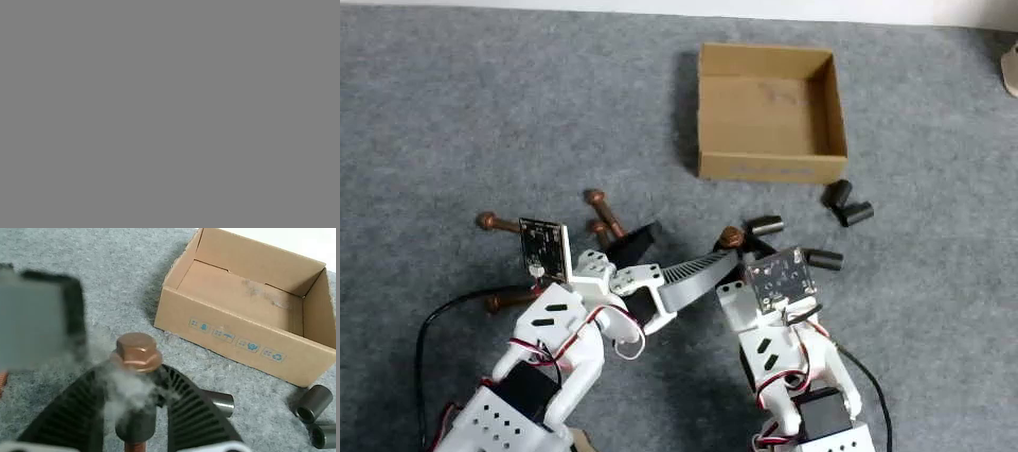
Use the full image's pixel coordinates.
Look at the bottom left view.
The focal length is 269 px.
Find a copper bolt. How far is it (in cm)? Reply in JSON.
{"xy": [138, 352], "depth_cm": 9.8}
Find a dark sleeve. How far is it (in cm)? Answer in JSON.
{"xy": [136, 423], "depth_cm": 10.7}
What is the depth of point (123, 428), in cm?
10.9
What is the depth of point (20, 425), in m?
0.18
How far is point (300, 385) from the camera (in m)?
0.24
